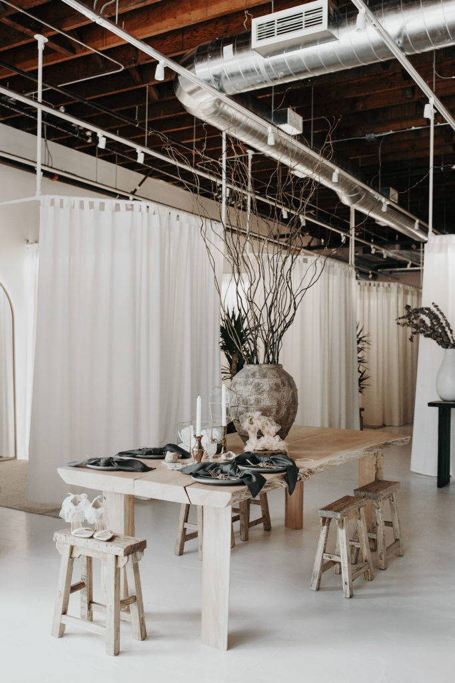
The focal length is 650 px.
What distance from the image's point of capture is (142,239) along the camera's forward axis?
538 cm

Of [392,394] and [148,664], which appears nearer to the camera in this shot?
[148,664]

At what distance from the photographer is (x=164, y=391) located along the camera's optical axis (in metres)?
5.57

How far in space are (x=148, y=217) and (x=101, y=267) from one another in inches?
23.1

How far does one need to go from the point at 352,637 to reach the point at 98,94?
210 inches

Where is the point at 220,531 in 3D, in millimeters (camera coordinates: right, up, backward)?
(-28, -802, -2740)

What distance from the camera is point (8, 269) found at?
7109mm

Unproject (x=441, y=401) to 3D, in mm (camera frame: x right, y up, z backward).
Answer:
(2027, -571, -6156)

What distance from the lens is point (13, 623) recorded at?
301 centimetres

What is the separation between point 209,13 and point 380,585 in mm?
3904

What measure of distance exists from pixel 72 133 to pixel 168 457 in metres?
4.66

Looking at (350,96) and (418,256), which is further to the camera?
(418,256)

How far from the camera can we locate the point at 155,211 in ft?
17.9

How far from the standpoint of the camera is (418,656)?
2734 millimetres

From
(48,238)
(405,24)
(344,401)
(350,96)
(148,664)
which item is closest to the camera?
(148,664)

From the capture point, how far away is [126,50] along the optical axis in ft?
17.9

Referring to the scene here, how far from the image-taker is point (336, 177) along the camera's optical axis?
6.32m

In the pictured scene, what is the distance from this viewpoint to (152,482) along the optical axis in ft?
9.08

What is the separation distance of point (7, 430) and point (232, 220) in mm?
3792

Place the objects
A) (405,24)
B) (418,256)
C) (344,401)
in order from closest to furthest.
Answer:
(405,24)
(344,401)
(418,256)

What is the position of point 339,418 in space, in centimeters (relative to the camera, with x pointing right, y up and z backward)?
(146, -100, -845)

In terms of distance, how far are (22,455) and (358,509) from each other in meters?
4.86

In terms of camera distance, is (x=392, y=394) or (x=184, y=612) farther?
(x=392, y=394)
